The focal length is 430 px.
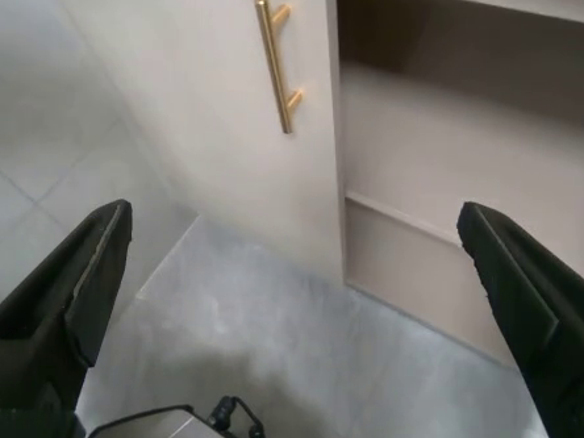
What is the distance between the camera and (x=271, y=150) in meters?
0.54

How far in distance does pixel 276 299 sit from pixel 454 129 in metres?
0.51

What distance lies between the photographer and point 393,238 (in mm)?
826

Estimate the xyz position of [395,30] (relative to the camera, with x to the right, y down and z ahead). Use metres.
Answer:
(0.164, -0.302, 0.702)

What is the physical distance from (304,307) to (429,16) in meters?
0.59

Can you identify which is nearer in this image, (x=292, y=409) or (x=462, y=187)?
(x=462, y=187)

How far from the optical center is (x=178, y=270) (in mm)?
1003

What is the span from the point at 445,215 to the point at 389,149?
0.12 metres

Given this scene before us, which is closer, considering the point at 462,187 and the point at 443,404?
the point at 462,187

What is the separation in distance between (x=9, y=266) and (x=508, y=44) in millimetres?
863

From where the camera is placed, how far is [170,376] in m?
0.89

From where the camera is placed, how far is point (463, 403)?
0.78 metres

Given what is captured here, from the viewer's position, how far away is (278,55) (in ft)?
1.20

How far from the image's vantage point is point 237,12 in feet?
1.19

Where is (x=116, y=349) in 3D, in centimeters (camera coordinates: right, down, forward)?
(-39.2, 29.1, 93.2)

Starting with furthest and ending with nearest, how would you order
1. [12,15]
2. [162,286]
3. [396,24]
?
[162,286] > [396,24] > [12,15]

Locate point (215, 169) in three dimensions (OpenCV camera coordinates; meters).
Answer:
(-0.124, -0.079, 0.684)

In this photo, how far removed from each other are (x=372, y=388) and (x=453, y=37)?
2.051 ft

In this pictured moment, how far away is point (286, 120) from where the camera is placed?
1.401ft

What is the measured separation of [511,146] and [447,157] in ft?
0.26

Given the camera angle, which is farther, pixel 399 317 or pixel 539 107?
pixel 399 317

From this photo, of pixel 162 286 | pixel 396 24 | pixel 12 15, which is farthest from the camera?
pixel 162 286

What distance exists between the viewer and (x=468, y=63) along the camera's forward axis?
2.153 ft
